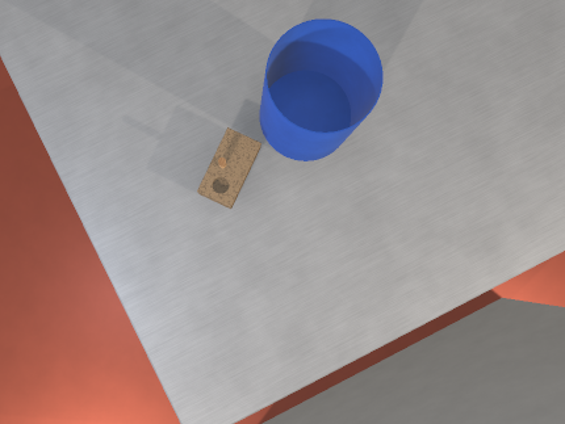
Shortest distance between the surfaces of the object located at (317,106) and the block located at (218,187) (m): 0.012 m
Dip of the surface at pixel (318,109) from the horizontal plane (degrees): 0 deg
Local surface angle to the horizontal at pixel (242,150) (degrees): 0 deg
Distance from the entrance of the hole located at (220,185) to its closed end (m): 0.009 m
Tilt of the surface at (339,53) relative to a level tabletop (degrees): 90 deg
